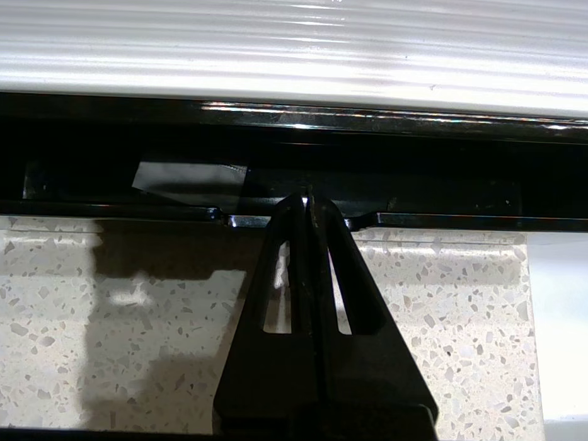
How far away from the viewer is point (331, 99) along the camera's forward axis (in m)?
0.119

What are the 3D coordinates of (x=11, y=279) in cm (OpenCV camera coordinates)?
(-11.9, 2.5, 16.4)

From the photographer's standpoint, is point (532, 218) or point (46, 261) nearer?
point (532, 218)

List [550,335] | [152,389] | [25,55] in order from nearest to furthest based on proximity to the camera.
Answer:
[25,55] → [152,389] → [550,335]

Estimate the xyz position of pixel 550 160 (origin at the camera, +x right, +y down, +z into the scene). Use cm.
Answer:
(8.6, -2.0, 14.2)

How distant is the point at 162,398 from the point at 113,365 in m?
0.025

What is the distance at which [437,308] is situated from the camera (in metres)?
0.186

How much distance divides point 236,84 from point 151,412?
5.17 inches

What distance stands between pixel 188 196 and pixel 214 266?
0.109 feet

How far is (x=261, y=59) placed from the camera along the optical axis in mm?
119

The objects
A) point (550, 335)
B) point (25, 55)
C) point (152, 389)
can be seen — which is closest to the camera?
point (25, 55)

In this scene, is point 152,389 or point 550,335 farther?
point 550,335

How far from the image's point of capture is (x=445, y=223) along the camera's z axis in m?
0.122

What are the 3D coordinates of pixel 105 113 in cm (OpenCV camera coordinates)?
(-5.1, -2.9, 10.8)

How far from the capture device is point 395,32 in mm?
126

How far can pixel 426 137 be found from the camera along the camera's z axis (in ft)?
0.393

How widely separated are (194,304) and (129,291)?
2.8 centimetres

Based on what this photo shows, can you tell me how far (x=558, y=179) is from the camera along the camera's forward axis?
15.5cm

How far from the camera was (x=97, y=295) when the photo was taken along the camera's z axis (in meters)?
0.167

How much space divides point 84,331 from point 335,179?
0.122 meters

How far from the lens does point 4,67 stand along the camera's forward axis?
11.0 cm

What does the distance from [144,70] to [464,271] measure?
0.157m

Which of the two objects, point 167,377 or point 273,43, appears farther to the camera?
point 167,377
